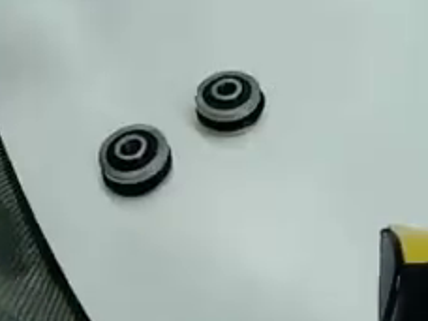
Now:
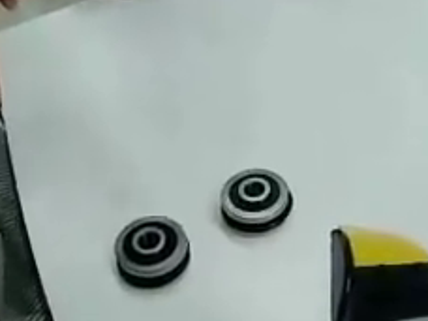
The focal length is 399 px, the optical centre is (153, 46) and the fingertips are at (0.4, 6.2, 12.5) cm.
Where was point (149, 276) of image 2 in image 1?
[134, 183]
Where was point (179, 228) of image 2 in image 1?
[158, 133]
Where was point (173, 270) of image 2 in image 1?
[157, 174]
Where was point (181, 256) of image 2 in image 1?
[163, 160]
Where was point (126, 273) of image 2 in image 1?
[111, 181]
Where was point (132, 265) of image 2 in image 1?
[116, 173]
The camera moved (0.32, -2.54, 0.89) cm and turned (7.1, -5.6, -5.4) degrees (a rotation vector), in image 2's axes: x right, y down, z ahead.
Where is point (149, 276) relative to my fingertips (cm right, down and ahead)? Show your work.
In image 1: (134, 183)
Lens distortion: too large to triangulate
Depth ≈ 18.9 cm
Right of the camera ≈ -0.2 cm
Down from the camera ≈ 12.4 cm
Offset = (right, down, depth) - fingertips = (-0.2, 12.4, 18.9) - (0.4, 6.2, 12.5) = (-0.6, 6.2, 6.4) cm
Is that point where the fingertips would close? no
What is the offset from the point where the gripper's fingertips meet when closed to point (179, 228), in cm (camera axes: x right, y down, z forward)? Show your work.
In image 1: (158, 133)
Lens distortion: too large to triangulate
Depth ≈ 21.2 cm
Right of the camera ≈ 1.5 cm
Down from the camera ≈ 10.5 cm
Offset = (right, down, depth) - fingertips = (1.5, 10.5, 21.2) - (0.4, 6.2, 12.5) = (1.1, 4.3, 8.7) cm
Is that point where the fingertips would close? no
